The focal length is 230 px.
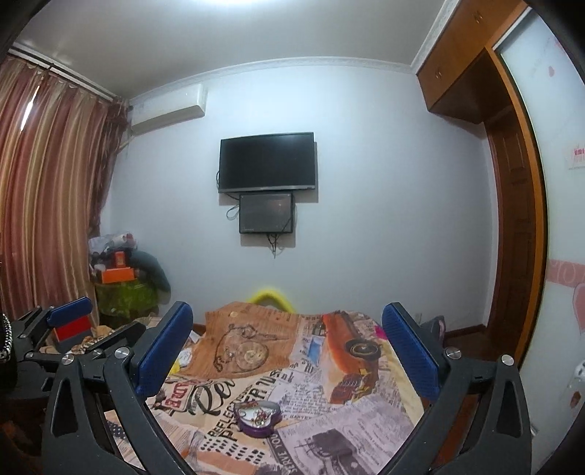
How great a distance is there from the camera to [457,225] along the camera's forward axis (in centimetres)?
149.4

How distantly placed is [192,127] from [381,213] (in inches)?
69.62

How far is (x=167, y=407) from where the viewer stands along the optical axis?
14.52 inches

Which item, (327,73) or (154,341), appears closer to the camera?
(154,341)

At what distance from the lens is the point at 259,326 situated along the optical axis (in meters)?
0.89

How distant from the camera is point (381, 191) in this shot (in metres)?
1.57

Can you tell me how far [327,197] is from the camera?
1623 mm

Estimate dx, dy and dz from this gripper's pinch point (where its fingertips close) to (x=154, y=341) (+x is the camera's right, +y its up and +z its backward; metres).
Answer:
(-0.059, -0.008, 0.048)

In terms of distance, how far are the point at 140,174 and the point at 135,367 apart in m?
2.32

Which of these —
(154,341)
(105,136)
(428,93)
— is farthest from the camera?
(105,136)

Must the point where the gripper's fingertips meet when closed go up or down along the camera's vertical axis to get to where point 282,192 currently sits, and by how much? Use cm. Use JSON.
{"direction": "up", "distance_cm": 38.7}

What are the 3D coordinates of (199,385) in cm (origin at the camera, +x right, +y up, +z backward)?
(-22.8, -38.4, -48.2)

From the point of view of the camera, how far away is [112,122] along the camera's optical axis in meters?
1.57

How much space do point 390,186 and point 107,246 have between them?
2.37 meters

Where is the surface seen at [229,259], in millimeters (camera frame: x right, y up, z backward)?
(-430, -142, -1729)

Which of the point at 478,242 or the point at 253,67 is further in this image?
the point at 253,67

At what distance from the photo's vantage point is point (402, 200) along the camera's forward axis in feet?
5.09

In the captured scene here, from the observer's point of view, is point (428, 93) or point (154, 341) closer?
point (154, 341)

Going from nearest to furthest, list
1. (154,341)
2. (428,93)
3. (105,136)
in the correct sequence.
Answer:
(154,341)
(428,93)
(105,136)

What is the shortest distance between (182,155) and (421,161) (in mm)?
2033

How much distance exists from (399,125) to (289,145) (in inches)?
37.61

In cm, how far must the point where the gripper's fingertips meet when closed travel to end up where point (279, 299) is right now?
159.3

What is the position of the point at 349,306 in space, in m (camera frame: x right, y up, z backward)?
(0.498, -0.502, -1.640)

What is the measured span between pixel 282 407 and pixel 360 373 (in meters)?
0.34

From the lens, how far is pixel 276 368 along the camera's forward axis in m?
0.66

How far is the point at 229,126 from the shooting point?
1693 mm

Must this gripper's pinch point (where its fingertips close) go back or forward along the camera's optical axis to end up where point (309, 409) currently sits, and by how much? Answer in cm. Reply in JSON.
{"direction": "forward", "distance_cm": 28.1}
